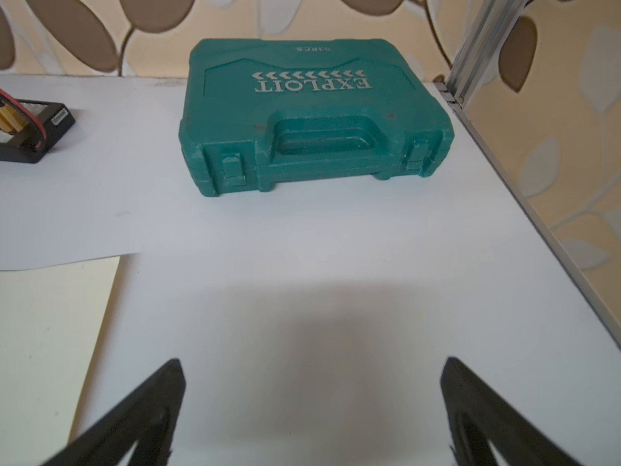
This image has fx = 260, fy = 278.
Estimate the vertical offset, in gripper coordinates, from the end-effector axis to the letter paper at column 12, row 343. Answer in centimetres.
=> Down: 4.1 centimetres
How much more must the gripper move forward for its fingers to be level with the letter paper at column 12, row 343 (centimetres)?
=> Roughly 4.9 centimetres
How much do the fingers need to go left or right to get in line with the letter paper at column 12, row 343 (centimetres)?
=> Left: 18.1 centimetres
